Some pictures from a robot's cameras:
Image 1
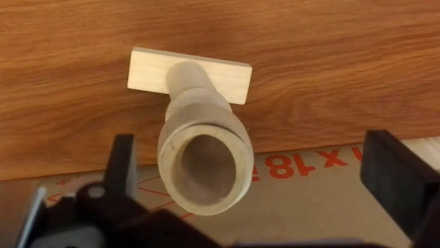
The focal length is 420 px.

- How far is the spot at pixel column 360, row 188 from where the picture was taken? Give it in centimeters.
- 36.3 cm.
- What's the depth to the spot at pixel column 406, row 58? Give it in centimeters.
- 36.5 cm.
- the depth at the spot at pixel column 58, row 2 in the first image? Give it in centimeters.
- 32.1 cm.
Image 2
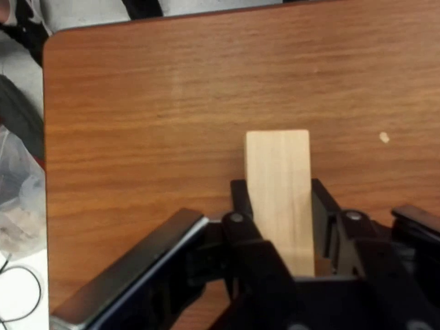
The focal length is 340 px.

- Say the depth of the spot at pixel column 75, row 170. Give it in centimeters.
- 19.4 cm.
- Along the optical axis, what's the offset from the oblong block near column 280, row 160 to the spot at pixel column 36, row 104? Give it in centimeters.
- 87.6 cm.
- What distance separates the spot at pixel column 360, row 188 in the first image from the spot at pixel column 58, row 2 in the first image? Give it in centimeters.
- 28.8 cm.
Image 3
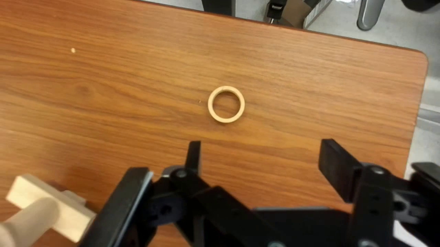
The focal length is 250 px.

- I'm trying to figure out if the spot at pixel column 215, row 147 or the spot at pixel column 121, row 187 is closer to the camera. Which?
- The spot at pixel column 121, row 187.
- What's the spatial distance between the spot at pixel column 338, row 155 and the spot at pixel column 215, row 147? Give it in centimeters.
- 17.5 cm.
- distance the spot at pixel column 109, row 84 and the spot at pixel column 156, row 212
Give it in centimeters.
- 23.7 cm.
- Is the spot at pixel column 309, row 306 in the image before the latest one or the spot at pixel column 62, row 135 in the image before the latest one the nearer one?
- The spot at pixel column 309, row 306 in the image before the latest one.
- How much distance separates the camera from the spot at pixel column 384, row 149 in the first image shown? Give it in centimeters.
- 15.3 cm.
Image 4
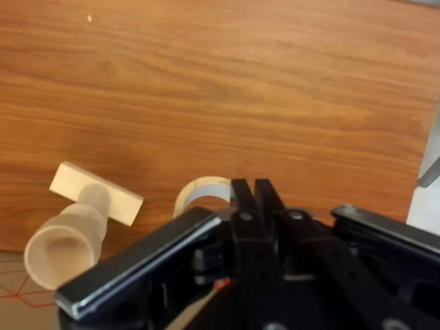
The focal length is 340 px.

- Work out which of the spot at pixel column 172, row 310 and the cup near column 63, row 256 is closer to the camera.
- The spot at pixel column 172, row 310.
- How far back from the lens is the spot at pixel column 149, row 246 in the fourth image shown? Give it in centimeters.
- 10.6 cm.
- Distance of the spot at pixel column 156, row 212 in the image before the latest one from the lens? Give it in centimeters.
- 11.3 cm.
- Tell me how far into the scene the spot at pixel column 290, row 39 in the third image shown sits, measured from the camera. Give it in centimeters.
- 29.3 cm.
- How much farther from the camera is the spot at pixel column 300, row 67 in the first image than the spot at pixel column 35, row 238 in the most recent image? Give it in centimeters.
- 14.5 cm.
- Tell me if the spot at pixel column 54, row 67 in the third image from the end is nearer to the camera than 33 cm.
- Yes.
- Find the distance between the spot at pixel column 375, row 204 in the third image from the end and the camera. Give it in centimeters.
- 16.9 cm.
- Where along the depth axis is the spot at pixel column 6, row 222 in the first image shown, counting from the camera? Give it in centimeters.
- 9.6 cm.
